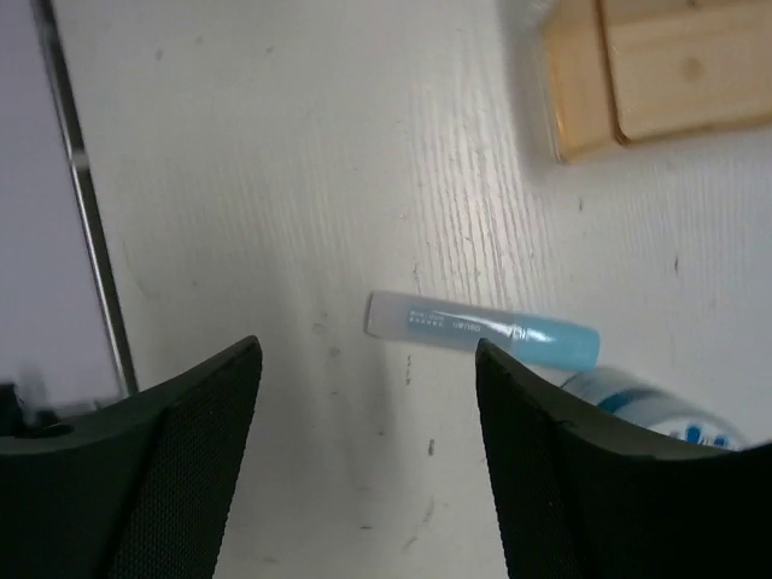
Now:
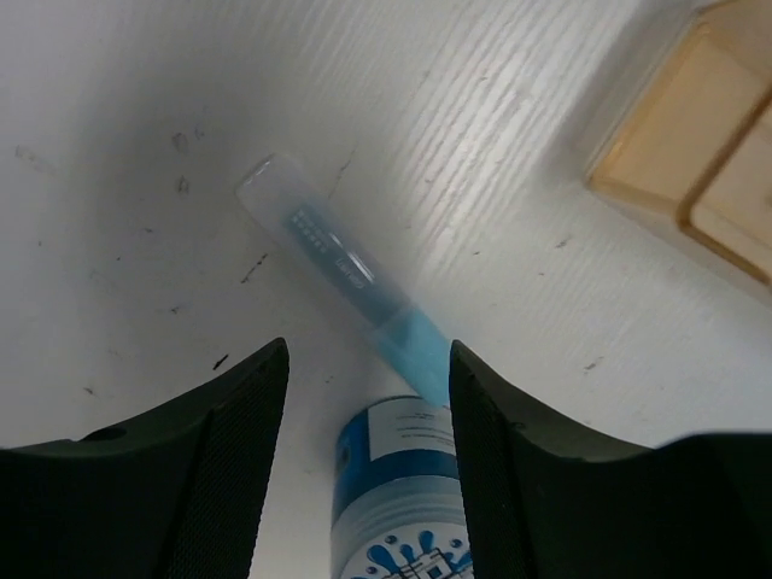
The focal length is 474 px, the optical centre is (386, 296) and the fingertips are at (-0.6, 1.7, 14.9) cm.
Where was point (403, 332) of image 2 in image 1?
[527, 339]
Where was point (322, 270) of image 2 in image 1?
[450, 336]
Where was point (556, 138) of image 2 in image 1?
[520, 154]
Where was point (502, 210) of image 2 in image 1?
[525, 218]
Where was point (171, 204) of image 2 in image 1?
[336, 367]
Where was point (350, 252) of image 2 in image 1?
[456, 314]
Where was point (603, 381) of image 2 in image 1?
[695, 266]
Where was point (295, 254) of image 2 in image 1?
[426, 339]
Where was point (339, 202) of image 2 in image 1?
[427, 290]
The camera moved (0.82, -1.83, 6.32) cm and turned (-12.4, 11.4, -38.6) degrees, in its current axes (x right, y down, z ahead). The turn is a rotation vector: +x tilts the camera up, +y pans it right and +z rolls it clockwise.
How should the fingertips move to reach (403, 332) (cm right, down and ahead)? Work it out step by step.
In image 1: (527, 339)
Lens distortion: small
Corrected for the turn = (527, 339) rotated by (12.4, -11.4, 38.6) degrees = (412, 289)
Parallax in y = 289 - 332 = -43 px
Pixels from centre = 289 - 296 = -7 px
Depth = (focal length * move down - pixels from centre * move ahead) / parallax = (474 * (-1.83) - (-7) * 6.32) / (-43) = (-867.42 - (-44.24)) / (-43) = -823.18 / (-43) = 19.1 cm
Right of the camera = (x - centre x) * depth / focal length = (403 - 386) * 19.1 / 474 = 0.7 cm
Down from the camera = (y - centre y) * depth / focal length = (332 - 296) * 19.1 / 474 = 1.5 cm
From the fingertips = (right, down, depth) - fingertips = (0.7, 1.5, 19.1) - (-0.6, 1.7, 14.9) = (1.3, -0.2, 4.2) cm
Is that point where the fingertips would close? no
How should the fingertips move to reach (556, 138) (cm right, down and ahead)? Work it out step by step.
In image 1: (520, 154)
Lens distortion: small
Corrected for the turn = (520, 154) rotated by (12.4, -11.4, 38.6) degrees = (527, 142)
Parallax in x = 527 - 556 = -29 px
Pixels from centre = 527 - 386 = 141 px
Depth = (focal length * move right - pixels from centre * move ahead) / parallax = (474 * 0.82 - 141 * 6.32) / (-29) = (388.68 - 891.12) / (-29) = -502.44 / (-29) = 17.3 cm
Right of the camera = (x - centre x) * depth / focal length = (556 - 386) * 17.3 / 474 = 6.2 cm
Down from the camera = (y - centre y) * depth / focal length = (138 - 296) * 17.3 / 474 = -5.8 cm
From the fingertips = (right, down, depth) - fingertips = (6.2, -5.8, 17.3) - (-0.6, 1.7, 14.9) = (6.8, -7.5, 2.4) cm
Is that point where the fingertips would close? no
